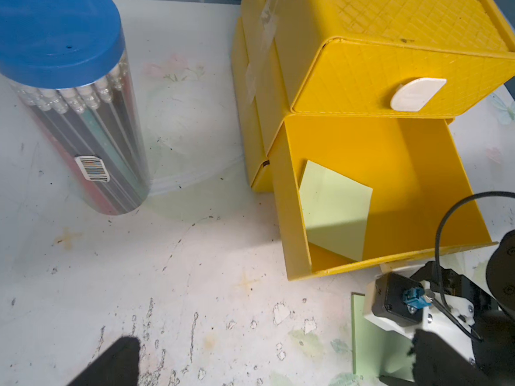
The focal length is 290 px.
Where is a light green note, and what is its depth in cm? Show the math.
Location: (335, 209)
Opposite edges: (323, 248), (344, 176)
Size in the image = √((344 − 323)² + (248 − 176)²) = 75 px
Real size ≈ 7.5 cm
Distance from the camera = focal length × real size / size in the image = 290 × 7.5 / 75 = 29.0 cm
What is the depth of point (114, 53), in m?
0.164
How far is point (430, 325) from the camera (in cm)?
23.2
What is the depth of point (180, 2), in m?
0.469
